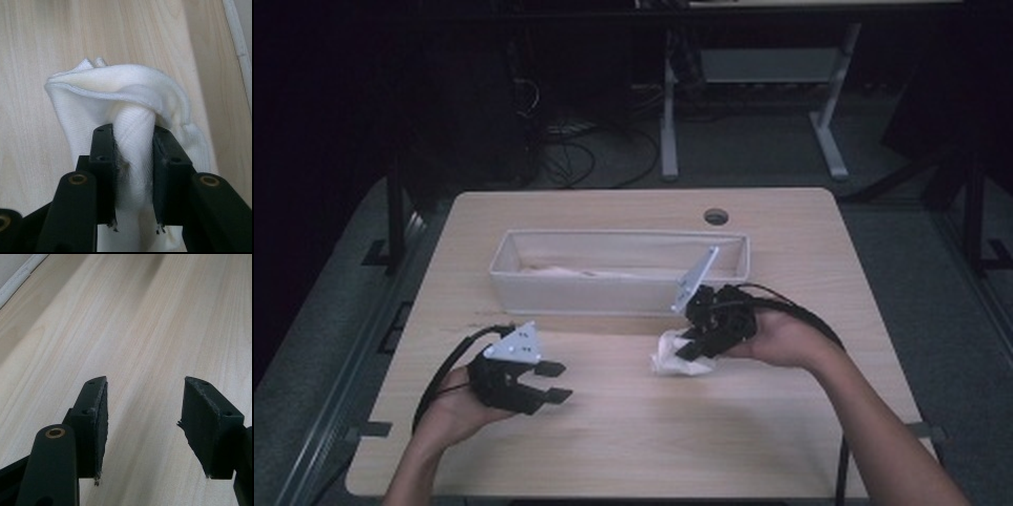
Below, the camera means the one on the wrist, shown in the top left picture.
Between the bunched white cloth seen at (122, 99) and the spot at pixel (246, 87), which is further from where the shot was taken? spot at pixel (246, 87)
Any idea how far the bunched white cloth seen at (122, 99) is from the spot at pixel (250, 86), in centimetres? 14.8
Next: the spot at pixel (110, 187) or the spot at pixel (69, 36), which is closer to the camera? spot at pixel (110, 187)
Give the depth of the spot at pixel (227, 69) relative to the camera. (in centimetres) 20.3
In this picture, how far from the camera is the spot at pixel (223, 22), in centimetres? 21.1
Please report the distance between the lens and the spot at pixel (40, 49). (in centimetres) 20.4
